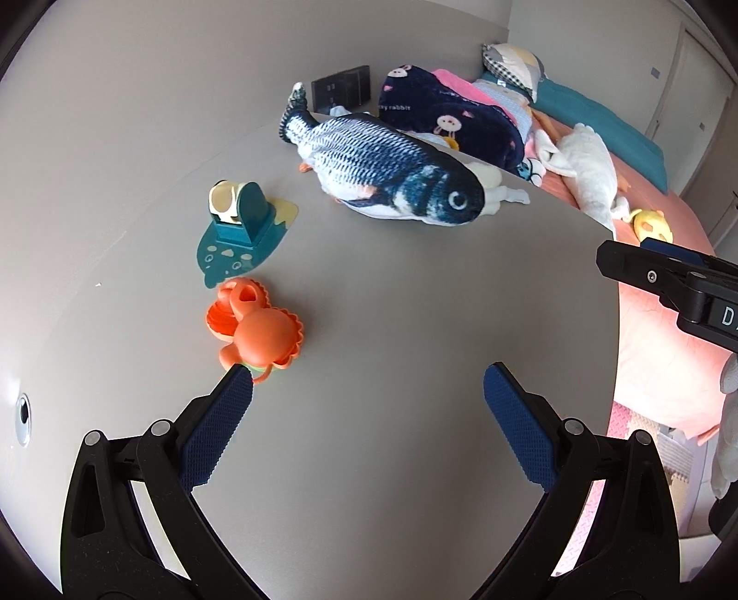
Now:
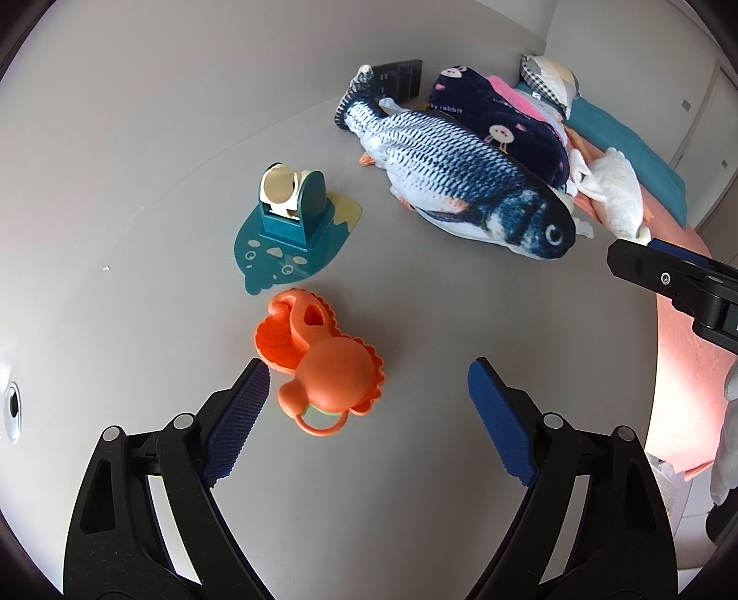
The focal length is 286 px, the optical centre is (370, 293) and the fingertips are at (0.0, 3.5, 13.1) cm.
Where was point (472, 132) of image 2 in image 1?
[386, 126]
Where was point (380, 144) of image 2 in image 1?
[311, 151]
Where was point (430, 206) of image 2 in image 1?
[349, 196]
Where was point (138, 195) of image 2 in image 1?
[118, 220]
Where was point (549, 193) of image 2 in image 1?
[457, 165]
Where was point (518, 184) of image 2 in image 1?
[420, 162]
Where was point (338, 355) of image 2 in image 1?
[264, 321]
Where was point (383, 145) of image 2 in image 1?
[312, 151]
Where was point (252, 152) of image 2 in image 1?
[211, 172]
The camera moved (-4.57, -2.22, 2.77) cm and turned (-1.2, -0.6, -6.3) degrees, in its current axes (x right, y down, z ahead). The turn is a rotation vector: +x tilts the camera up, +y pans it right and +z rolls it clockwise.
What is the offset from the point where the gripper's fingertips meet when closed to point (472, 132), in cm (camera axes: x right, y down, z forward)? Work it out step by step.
In image 1: (386, 126)
Lens distortion: too large to triangulate
Depth ≈ 17.7 cm
Right of the camera ≈ 7.5 cm
Down from the camera ≈ -11.9 cm
From the fingertips = (right, down, depth) − fingertips = (7.5, -11.9, 17.7) − (0.0, 3.5, 13.1) = (7.5, -15.4, 4.6) cm
Is that point where the fingertips would close? no
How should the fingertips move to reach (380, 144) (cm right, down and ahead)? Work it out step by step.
In image 1: (311, 151)
Lens distortion: too large to triangulate
Depth ≈ 20.6 cm
Right of the camera ≈ 0.8 cm
Down from the camera ≈ -11.9 cm
From the fingertips = (right, down, depth) − fingertips = (0.8, -11.9, 20.6) − (0.0, 3.5, 13.1) = (0.8, -15.4, 7.5) cm
Is that point where the fingertips would close? no
